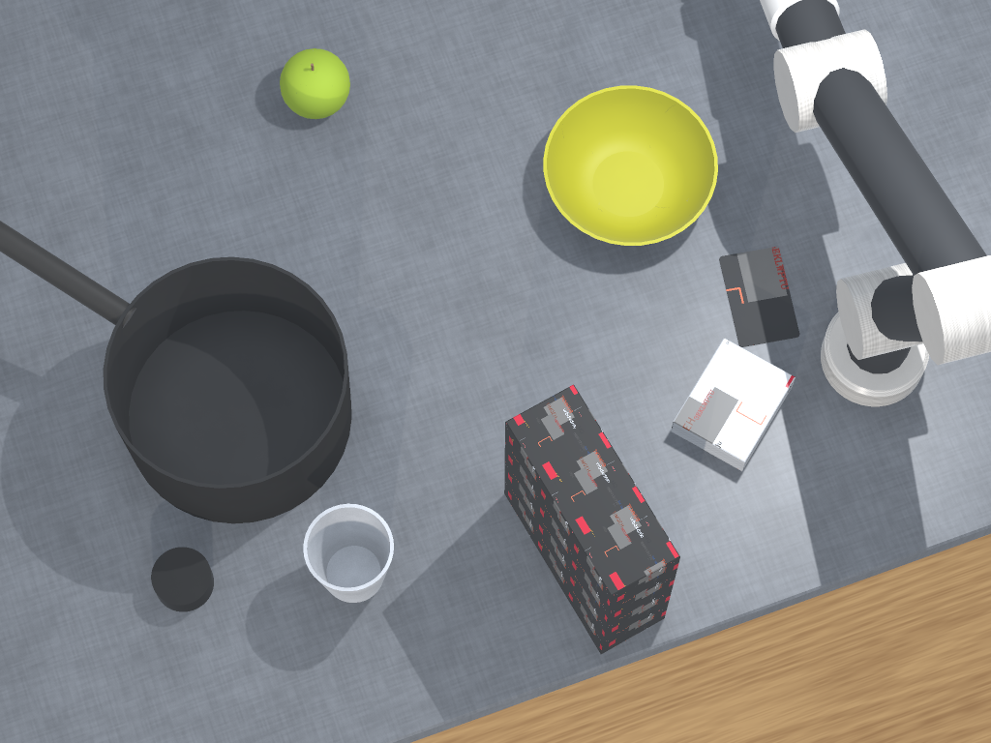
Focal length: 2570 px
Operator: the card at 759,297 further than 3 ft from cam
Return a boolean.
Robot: true
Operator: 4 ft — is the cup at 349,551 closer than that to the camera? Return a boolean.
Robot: false
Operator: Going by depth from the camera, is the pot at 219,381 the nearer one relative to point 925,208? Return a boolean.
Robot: false
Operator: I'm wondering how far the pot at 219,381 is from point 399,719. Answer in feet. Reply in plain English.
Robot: From point 399,719 to the pot at 219,381 it is 1.1 ft.
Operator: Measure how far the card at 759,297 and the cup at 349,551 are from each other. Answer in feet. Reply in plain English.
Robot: As the crow flies, the card at 759,297 to the cup at 349,551 is 1.4 ft.
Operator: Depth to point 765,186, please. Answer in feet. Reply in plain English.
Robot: From the look of it, point 765,186 is 7.5 ft from the camera.
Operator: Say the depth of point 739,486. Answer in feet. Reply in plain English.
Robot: The distance from the camera to point 739,486 is 7.2 ft.
